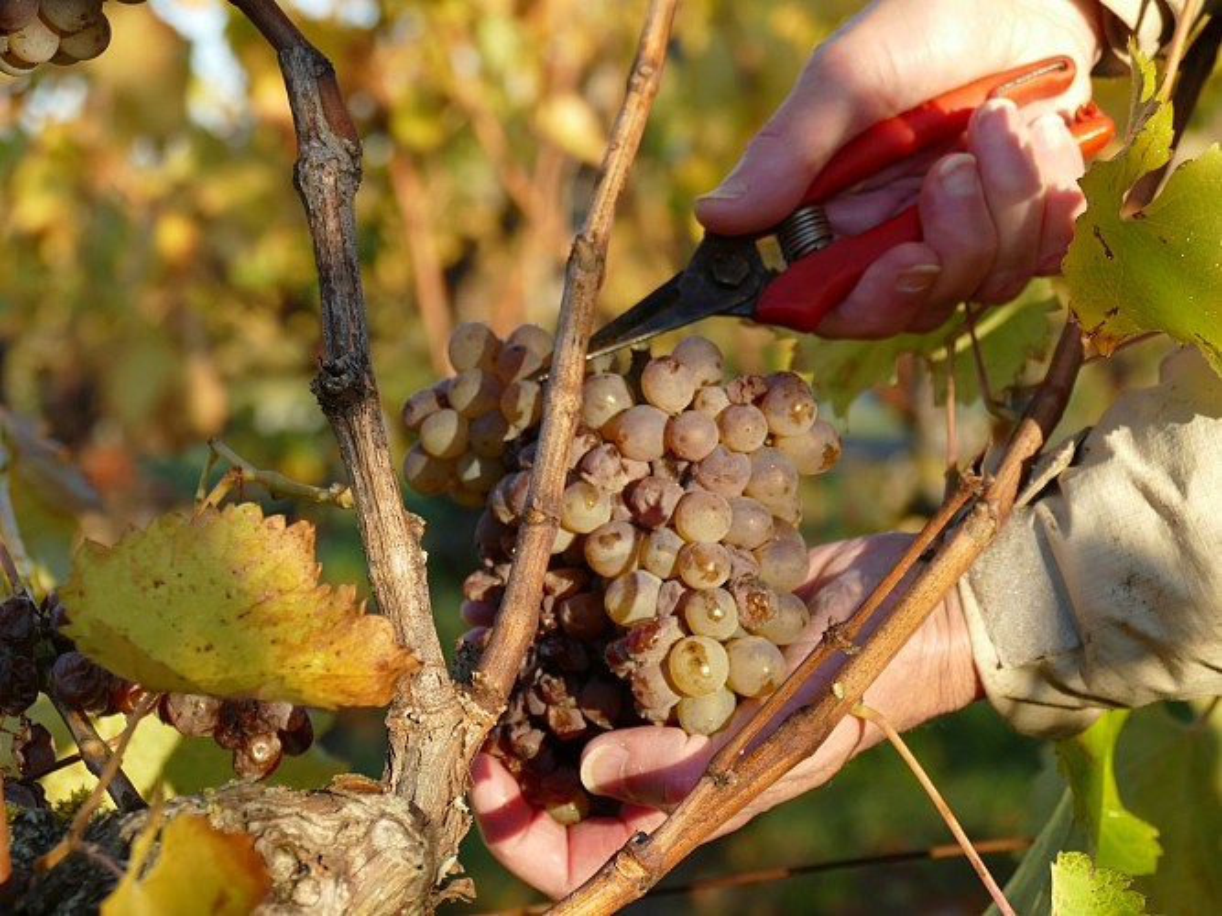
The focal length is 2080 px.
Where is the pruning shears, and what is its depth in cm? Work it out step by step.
Position in the image: (808, 226)
Endpoints: (589, 354), (1072, 72)
Apparent size = √((1072 - 589)² + (354 - 72)²) = 559 px
True size ≈ 18.7 cm
Depth = focal length · true size / apparent size = 2080 · 18.7 / 559 = 69.6 cm
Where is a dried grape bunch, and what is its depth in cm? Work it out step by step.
Position in the image: (627, 537)
Endpoints: (587, 812), (605, 361)
Apparent size = √((605 - 587)² + (812 - 361)²) = 451 px
True size ≈ 12.9 cm
Depth = focal length · true size / apparent size = 2080 · 12.9 / 451 = 59.5 cm
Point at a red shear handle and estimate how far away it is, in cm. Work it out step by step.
Position in the image: (865, 248)
Endpoints: (755, 317), (1107, 116)
Apparent size = √((1107 - 755)² + (317 - 116)²) = 405 px
True size ≈ 13.3 cm
Depth = focal length · true size / apparent size = 2080 · 13.3 / 405 = 68.3 cm
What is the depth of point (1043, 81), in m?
0.715
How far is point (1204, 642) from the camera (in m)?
0.617
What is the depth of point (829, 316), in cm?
69.4
